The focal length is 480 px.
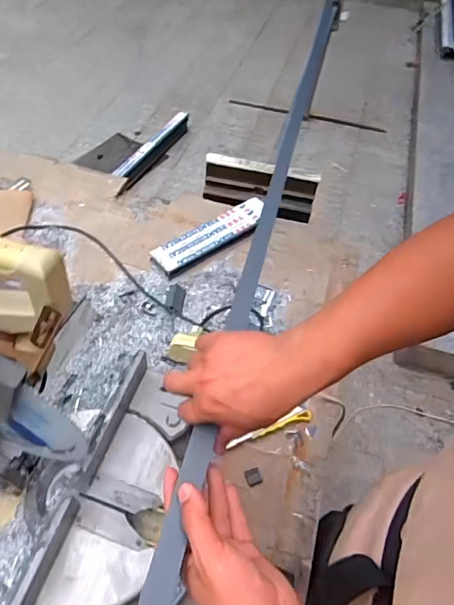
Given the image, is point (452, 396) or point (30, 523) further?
point (452, 396)

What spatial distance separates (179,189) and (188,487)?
2057 millimetres

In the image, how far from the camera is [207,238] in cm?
112.5

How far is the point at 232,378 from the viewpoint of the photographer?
0.486m

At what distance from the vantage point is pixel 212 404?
491 mm

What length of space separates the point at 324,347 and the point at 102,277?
0.713m

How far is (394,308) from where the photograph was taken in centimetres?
44.6

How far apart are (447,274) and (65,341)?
0.721 metres

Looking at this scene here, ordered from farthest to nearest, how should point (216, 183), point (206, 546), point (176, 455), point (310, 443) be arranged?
point (216, 183) → point (310, 443) → point (176, 455) → point (206, 546)

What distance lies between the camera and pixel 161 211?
1.203 m

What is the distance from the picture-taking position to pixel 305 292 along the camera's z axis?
110.4 cm

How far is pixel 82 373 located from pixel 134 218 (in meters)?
0.446

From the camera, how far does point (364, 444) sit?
65.16 inches

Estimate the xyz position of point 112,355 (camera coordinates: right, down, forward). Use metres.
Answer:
(-0.226, 0.103, 0.940)

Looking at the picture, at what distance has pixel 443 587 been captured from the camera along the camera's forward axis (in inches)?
12.92

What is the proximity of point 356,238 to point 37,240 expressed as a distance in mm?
1586

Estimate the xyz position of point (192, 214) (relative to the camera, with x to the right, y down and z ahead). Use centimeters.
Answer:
(-9.1, -23.0, 122.5)

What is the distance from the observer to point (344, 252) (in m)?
1.223

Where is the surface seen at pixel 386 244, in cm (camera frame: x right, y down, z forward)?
(73.1, -27.4, 226.4)

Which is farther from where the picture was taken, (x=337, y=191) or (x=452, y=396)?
(x=337, y=191)

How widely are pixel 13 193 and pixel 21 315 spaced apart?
76.1 cm

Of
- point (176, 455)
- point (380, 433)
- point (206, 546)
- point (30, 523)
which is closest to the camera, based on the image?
point (206, 546)
